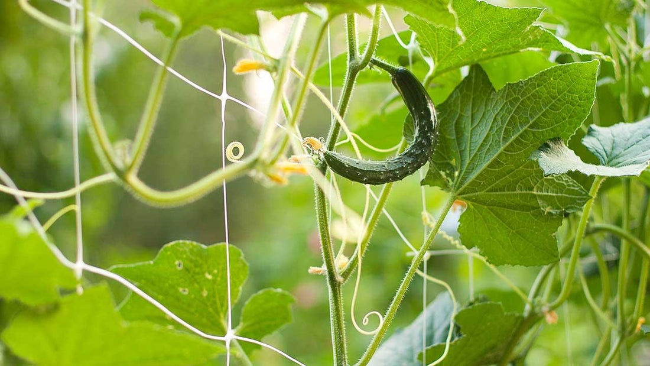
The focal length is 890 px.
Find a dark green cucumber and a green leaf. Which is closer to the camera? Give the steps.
Dark green cucumber: at (410, 154), depth ≈ 57.8 cm
Green leaf: at (504, 159), depth ≈ 63.7 cm
Depths: 57.8 < 63.7
Closer to the camera: dark green cucumber
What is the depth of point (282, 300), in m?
0.674
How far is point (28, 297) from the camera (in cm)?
46.9
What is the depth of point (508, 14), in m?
0.619
